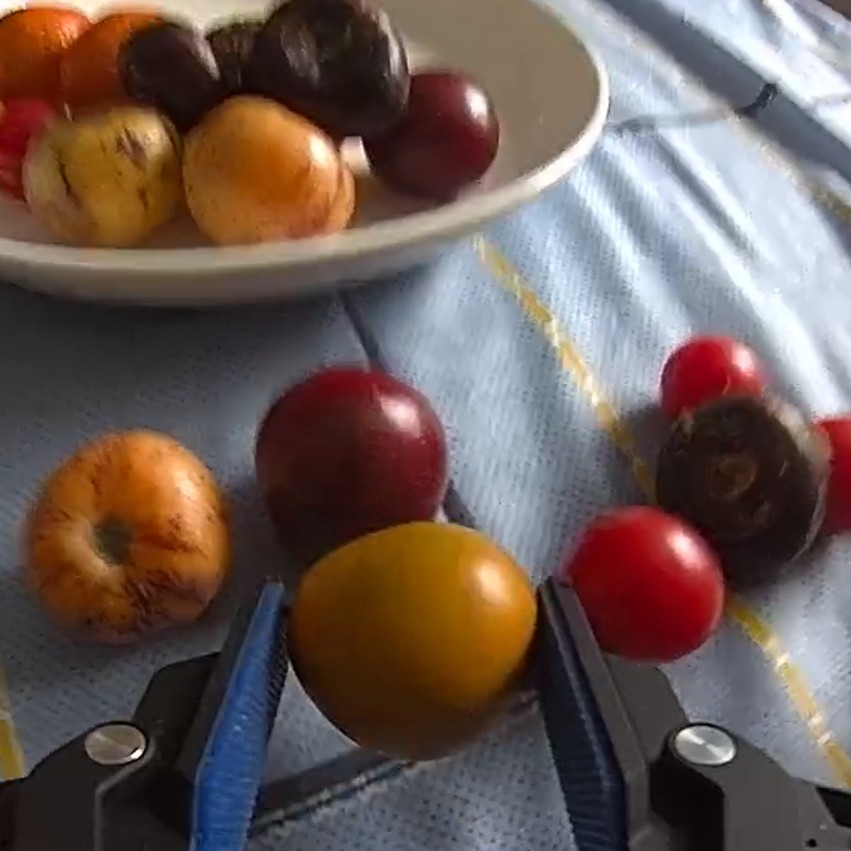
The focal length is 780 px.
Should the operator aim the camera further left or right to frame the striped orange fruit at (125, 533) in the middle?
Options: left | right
left
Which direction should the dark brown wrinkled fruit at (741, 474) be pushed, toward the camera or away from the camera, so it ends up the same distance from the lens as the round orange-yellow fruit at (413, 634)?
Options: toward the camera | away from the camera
toward the camera
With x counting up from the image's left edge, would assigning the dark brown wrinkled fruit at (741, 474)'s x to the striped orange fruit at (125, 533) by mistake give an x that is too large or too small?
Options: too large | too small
too large
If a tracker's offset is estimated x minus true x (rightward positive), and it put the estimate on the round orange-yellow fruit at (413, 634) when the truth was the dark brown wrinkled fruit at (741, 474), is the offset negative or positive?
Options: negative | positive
negative
